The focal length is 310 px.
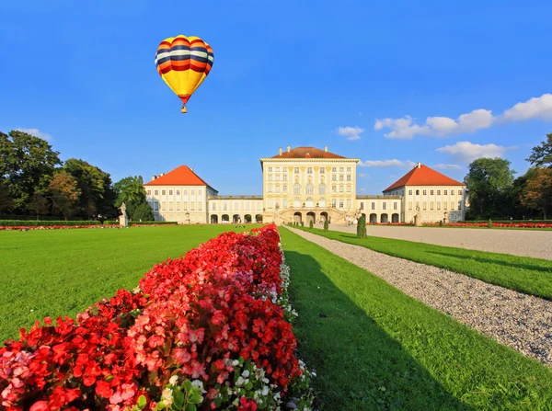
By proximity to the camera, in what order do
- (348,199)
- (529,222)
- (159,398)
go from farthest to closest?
(348,199) → (529,222) → (159,398)

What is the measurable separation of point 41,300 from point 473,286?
7.93 metres

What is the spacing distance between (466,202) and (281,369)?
8620cm

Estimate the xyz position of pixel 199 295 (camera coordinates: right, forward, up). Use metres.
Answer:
(-0.47, 1.94, -0.56)

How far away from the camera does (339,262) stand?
9836mm

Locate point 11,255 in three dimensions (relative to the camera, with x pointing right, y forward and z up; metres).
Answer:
(-8.25, 9.82, -1.55)

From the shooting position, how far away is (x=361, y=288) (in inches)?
247

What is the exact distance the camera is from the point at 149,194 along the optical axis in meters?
71.9

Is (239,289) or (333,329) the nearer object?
(239,289)

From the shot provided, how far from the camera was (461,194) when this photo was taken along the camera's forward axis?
7100cm

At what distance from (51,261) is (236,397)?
9.29 metres

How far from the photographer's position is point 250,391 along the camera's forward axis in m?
1.58

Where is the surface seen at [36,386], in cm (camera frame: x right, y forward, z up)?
(-97, 127, -73)

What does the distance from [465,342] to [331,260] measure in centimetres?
654

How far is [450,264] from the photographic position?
28.8 feet

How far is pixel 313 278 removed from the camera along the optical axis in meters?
7.15

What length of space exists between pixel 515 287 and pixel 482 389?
4.56m

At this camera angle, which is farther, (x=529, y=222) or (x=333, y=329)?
(x=529, y=222)

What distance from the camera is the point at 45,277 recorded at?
6547 mm

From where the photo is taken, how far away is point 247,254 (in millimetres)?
4312

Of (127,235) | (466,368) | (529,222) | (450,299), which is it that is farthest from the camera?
(529,222)

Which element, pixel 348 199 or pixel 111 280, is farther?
pixel 348 199

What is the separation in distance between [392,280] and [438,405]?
4.96 m
